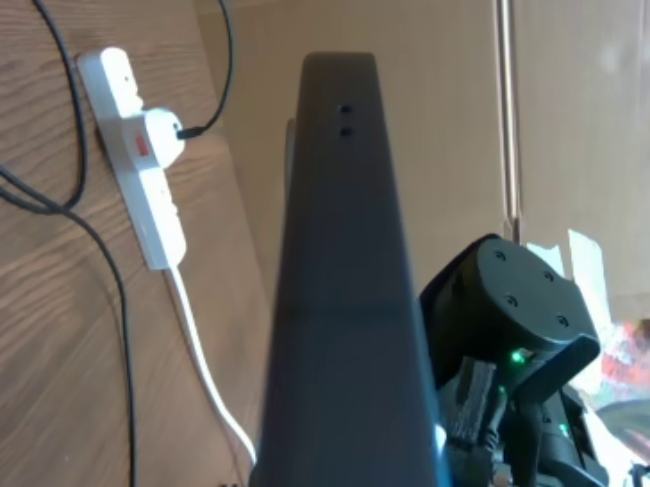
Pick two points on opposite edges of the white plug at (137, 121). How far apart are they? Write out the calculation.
Physical size ≈ 20.2 cm
Opposite edges: (113, 49), (182, 255)
Size in pixels = √((182 - 113)² + (255 - 49)²) = 217 px
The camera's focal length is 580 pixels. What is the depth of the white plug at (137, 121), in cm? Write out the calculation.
Distance from the camera = focal length × physical size / size in pixels = 580 × 20.2 / 217 = 54.0 cm
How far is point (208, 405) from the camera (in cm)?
69.2
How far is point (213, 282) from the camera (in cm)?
76.0
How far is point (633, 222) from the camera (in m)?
0.953
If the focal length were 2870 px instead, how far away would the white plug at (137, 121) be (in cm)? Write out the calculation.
Distance from the camera = focal length × physical size / size in pixels = 2870 × 20.2 / 217 = 267.2 cm
